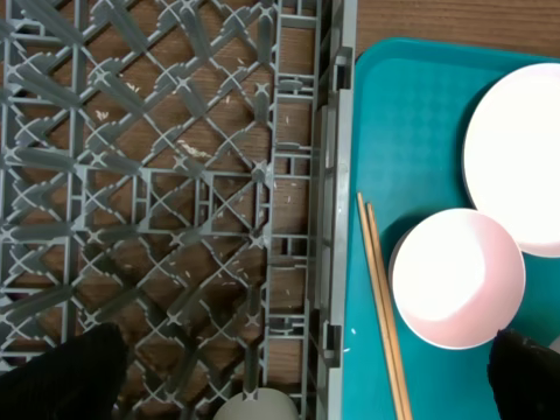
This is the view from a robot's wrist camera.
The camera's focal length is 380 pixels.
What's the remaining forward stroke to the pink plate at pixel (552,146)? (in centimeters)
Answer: 30.4 cm.
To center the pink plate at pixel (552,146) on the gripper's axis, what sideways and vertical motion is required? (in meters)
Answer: 0.249 m right / 0.038 m down.
